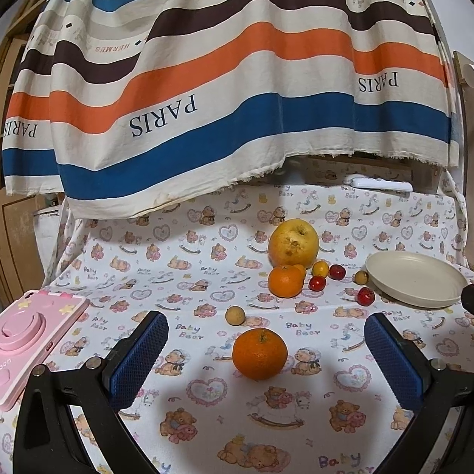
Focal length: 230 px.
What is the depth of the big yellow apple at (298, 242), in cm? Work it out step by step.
Real size ≈ 8.4 cm
Opposite edges: (269, 241), (318, 244)
Size in the image = √((318 − 269)² + (244 − 241)²) = 49 px
Distance = focal length × real size ÷ size in the image = 230 × 8.4 ÷ 49 = 39.4 cm
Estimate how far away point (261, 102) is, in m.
0.283
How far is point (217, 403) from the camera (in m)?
0.158
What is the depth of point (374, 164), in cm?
55.3
